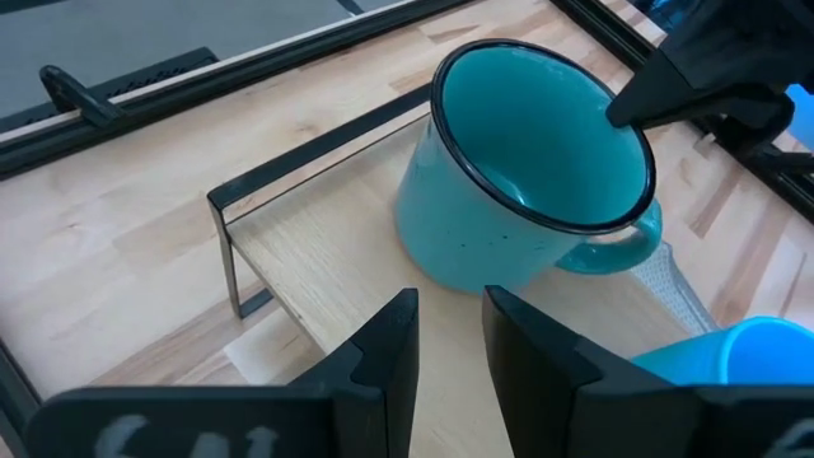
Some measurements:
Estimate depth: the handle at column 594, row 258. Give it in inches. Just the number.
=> 9
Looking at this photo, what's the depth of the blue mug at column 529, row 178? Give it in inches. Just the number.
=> 10
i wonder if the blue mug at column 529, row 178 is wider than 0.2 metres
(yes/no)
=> No
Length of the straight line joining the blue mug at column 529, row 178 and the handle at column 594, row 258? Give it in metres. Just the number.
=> 0.06
